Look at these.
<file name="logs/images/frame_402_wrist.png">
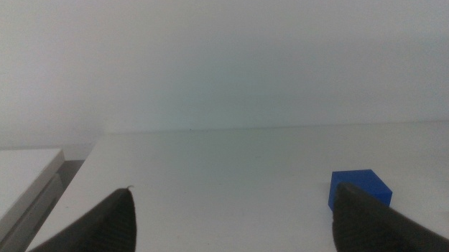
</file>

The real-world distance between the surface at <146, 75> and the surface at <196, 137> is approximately 0.147 metres.
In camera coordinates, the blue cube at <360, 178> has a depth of 0.392 metres.
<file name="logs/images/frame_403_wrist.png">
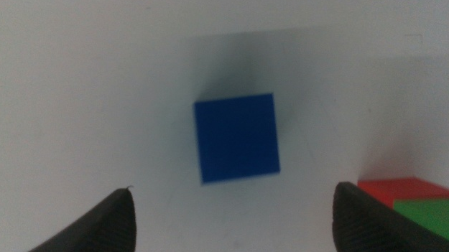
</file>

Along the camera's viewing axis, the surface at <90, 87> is 0.236 metres out.
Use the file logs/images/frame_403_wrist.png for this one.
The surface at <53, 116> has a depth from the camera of 0.235 metres.
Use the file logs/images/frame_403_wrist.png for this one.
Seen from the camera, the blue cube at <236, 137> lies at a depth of 0.200 metres.
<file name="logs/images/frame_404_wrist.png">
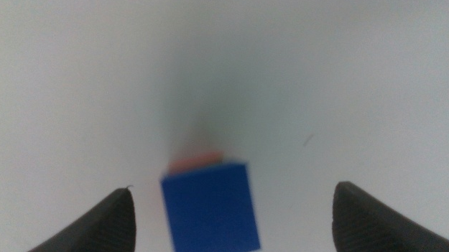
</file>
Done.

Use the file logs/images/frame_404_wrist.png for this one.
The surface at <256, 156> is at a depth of 0.340 metres.
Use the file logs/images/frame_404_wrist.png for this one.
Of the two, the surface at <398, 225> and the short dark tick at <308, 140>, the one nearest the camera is the surface at <398, 225>.
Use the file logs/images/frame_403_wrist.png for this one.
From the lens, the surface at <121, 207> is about 0.104 metres away.
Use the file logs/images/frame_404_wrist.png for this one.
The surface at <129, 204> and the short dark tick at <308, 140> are 0.263 metres apart.
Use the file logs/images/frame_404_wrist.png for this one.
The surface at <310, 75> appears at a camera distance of 0.352 metres.
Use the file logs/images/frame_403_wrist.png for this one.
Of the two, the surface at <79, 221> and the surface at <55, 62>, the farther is the surface at <55, 62>.
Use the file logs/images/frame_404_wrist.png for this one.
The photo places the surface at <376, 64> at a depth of 0.361 metres.
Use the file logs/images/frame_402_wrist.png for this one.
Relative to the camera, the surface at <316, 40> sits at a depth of 0.585 metres.
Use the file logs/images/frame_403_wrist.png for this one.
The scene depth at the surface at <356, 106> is 0.252 metres.
